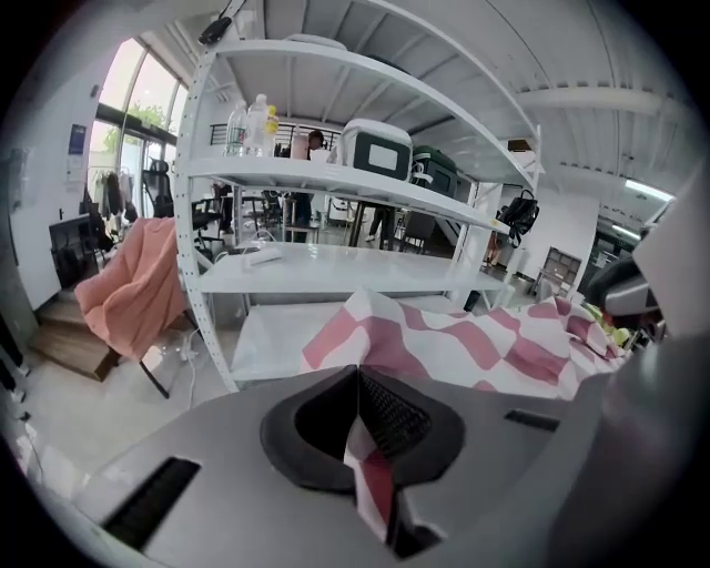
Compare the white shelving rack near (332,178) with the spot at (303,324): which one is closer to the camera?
The white shelving rack near (332,178) is nearer the lens.

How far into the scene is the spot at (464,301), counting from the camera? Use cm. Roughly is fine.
Depth: 172 centimetres.

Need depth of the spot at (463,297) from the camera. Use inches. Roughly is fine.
67 inches from the camera.

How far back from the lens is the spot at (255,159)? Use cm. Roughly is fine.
35 centimetres from the camera.

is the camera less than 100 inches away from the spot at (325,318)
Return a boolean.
true

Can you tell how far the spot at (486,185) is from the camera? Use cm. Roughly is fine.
Close to 123 centimetres.

